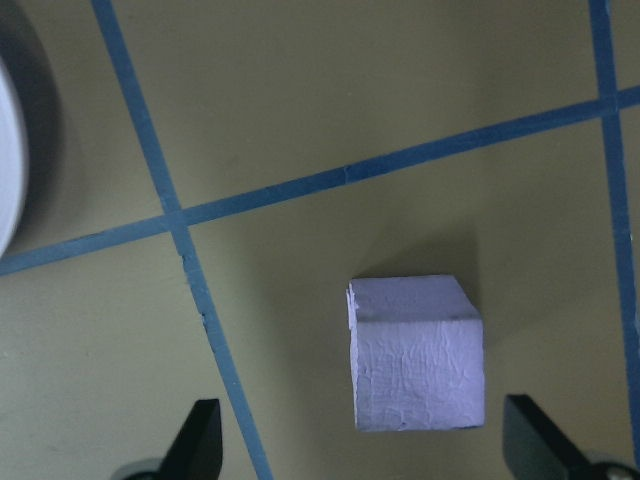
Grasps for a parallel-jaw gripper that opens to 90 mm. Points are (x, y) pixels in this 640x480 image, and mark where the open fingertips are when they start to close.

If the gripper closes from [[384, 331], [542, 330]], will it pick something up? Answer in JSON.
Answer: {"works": false, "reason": "finger_hits_object"}

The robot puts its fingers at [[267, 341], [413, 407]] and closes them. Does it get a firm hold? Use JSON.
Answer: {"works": false, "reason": "slips"}

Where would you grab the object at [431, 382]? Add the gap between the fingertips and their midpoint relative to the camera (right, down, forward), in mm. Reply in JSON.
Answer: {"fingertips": [[330, 349], [487, 344]], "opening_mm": 82, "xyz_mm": [44, 57, 242]}

